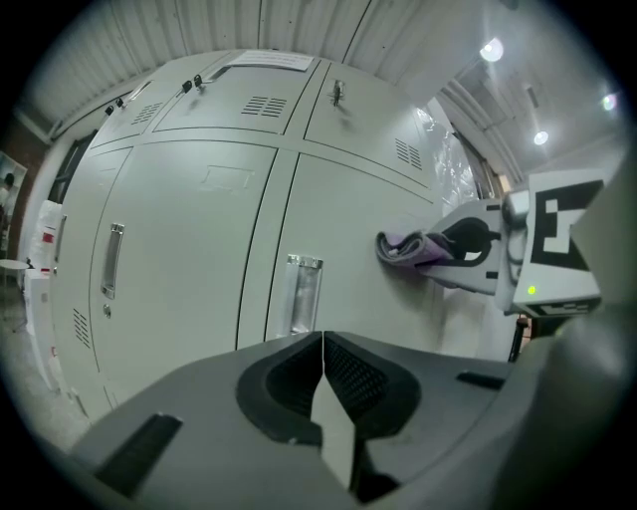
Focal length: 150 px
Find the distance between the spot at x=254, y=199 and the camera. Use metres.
0.168 metres.

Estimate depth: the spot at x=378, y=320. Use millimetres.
189 millimetres.

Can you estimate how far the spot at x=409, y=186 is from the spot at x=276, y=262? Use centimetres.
26.1 centimetres.

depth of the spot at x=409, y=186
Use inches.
9.3 inches.

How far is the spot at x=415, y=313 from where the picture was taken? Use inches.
8.1 inches.

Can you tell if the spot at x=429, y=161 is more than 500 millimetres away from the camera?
No.

